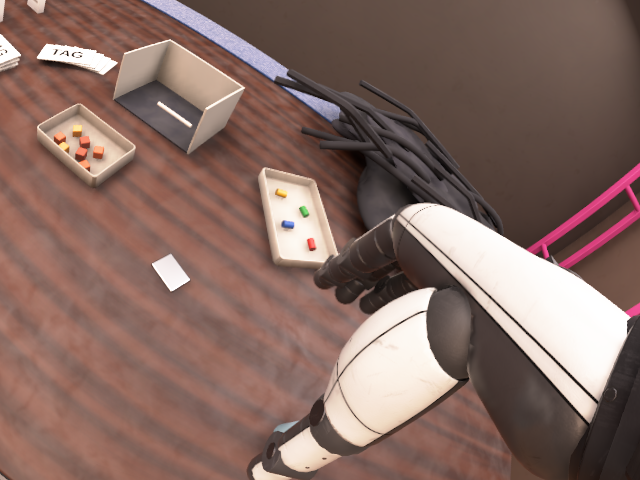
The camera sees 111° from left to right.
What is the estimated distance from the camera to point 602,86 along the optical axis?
1.222 metres

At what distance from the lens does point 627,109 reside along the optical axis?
48.12 inches

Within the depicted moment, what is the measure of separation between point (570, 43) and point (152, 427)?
211.9cm

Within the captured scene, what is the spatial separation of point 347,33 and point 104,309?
1746 mm

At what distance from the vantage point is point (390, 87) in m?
1.667

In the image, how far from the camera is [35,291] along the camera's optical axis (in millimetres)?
263

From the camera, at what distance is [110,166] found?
0.374m

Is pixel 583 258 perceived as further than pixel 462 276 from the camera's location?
Yes

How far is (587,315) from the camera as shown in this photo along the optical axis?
62mm

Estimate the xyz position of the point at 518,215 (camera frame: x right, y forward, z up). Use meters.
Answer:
(1.302, 1.903, 0.161)

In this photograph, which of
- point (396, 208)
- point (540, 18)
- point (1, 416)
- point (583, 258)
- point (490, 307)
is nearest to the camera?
point (490, 307)

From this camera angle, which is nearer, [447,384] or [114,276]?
[447,384]

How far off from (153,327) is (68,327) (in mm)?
99

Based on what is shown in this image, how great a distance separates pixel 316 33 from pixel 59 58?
1.479 m

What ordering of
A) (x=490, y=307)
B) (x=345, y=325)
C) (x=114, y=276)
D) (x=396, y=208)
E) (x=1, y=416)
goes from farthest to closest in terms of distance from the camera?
1. (x=396, y=208)
2. (x=345, y=325)
3. (x=114, y=276)
4. (x=1, y=416)
5. (x=490, y=307)

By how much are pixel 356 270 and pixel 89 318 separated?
0.943ft

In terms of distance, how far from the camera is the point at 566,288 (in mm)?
72

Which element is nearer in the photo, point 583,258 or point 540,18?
point 540,18

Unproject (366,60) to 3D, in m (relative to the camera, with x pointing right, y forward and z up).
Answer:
(0.252, 1.605, 0.973)

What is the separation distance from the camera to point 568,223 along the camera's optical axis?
1.561 meters

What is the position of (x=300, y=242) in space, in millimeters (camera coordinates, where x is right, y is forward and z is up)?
(-31, 531, -4)

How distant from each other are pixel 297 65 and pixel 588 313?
1957 mm

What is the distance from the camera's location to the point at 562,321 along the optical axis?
65 millimetres
